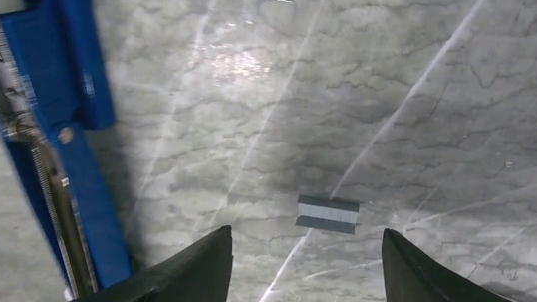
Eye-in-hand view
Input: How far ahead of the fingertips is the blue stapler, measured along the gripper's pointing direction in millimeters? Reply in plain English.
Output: About 30 mm.
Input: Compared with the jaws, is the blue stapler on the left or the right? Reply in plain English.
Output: Left, judging by the image.
